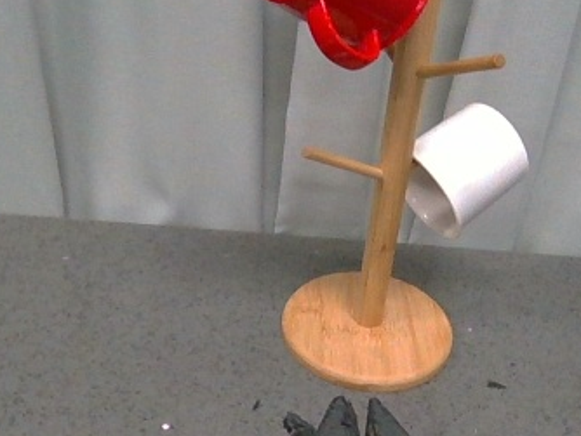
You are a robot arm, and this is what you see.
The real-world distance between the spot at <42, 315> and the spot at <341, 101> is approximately 29.0 cm.
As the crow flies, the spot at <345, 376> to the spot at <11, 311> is 26.2 cm.
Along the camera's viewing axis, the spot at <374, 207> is 47.6 cm out.
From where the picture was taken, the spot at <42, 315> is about 52.8 cm away.
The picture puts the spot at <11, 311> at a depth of 52.9 cm.
